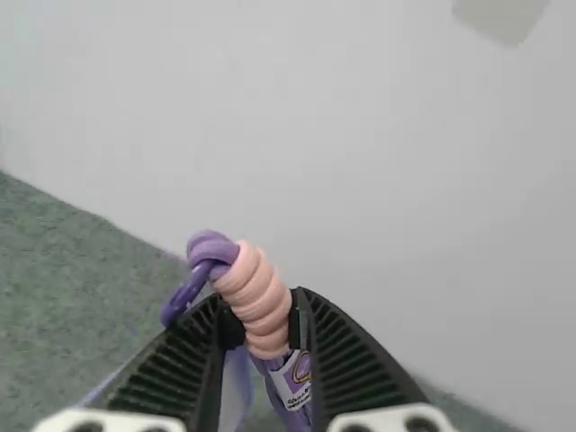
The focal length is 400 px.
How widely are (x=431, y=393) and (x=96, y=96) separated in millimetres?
482

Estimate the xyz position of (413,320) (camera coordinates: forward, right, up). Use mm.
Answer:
(442, 127, -113)

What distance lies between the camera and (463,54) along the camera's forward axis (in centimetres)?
31.6

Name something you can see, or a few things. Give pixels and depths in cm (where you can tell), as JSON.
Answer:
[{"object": "pink coiled strap", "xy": [256, 290], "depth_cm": 9.5}, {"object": "purple ring", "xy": [207, 247]}]

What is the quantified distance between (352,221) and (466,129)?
135 millimetres

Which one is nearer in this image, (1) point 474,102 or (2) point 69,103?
(1) point 474,102

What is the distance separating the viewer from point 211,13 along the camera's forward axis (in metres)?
0.356

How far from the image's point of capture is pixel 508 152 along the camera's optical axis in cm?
34.0

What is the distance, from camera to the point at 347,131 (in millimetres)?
369

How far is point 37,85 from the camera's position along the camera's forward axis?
44.1cm

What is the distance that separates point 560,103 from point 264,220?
0.934ft

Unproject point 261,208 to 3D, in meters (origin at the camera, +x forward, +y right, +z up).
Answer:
(0.432, -0.038, 0.009)

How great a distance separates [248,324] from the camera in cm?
10.4

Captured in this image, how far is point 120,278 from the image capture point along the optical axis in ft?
1.455

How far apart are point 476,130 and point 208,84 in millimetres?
244

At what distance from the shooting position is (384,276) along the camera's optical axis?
426mm

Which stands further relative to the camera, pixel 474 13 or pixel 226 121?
pixel 226 121

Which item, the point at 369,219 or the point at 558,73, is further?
the point at 369,219
